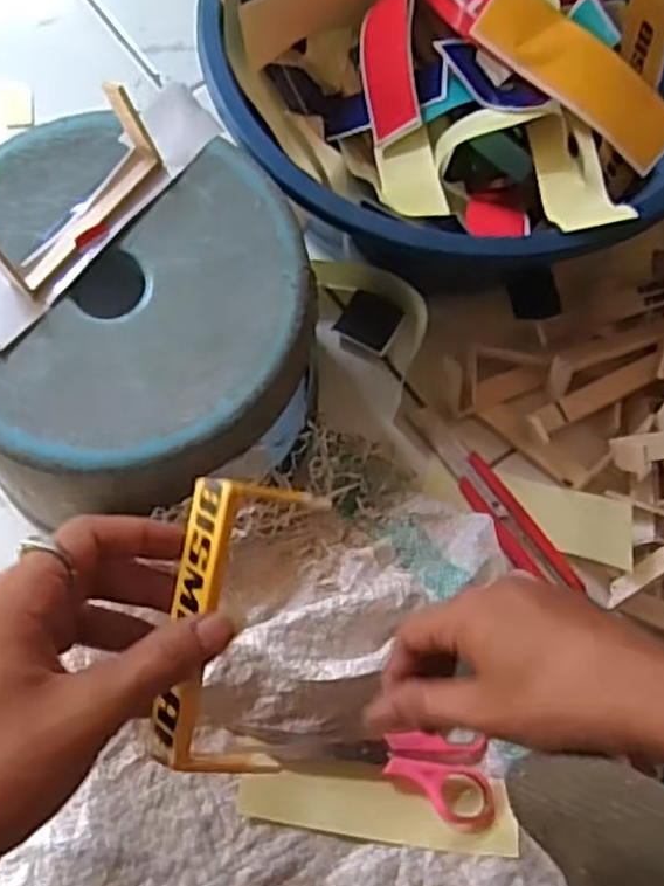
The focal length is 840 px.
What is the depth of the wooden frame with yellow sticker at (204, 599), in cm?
33.1
